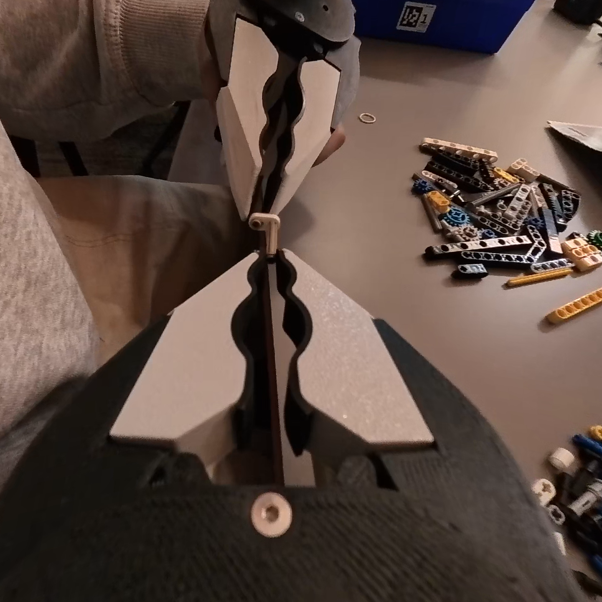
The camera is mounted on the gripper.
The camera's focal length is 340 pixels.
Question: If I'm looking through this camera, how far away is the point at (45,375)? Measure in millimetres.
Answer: 140 millimetres

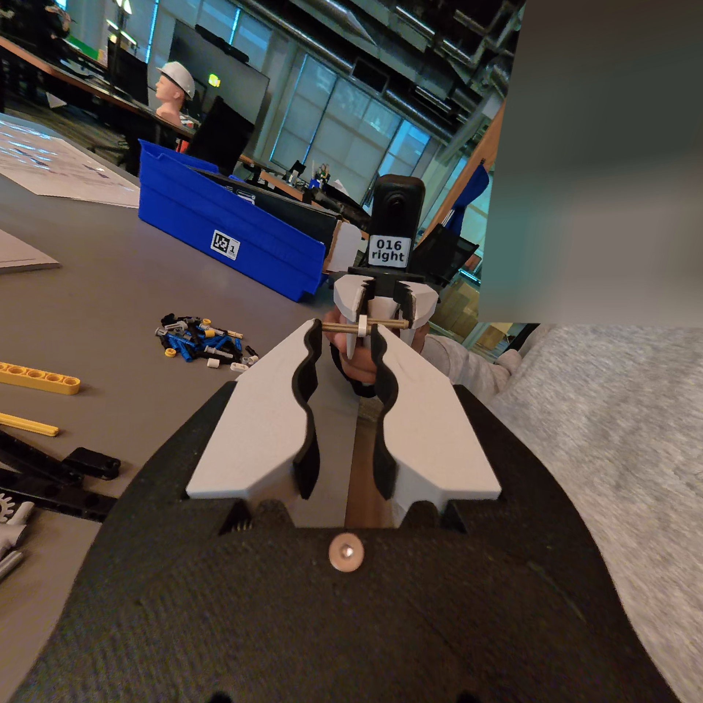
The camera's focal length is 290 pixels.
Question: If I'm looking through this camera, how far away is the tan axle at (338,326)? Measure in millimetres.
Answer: 148 millimetres

